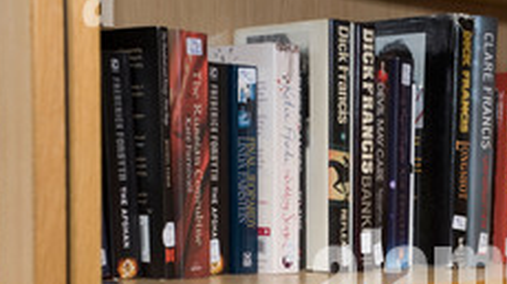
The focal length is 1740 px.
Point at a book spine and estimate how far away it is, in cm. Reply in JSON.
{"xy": [481, 139], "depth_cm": 185.3}
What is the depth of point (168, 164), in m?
1.629
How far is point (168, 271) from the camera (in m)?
1.651
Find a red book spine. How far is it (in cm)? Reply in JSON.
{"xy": [190, 150], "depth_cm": 165.1}
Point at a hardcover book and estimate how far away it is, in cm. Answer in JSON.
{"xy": [150, 142], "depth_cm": 161.8}
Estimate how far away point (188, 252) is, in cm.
167.1
